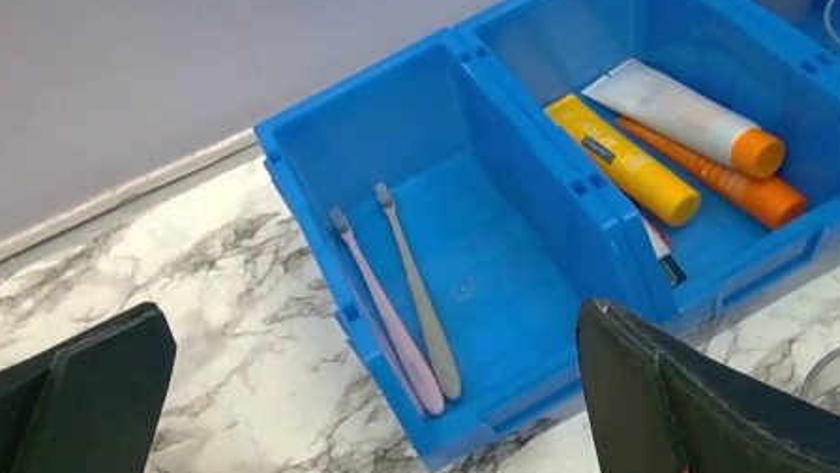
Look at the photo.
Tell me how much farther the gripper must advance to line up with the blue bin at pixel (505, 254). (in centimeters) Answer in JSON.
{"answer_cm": 23.5}
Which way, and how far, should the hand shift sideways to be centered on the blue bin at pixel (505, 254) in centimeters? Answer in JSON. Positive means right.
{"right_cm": 7.8}
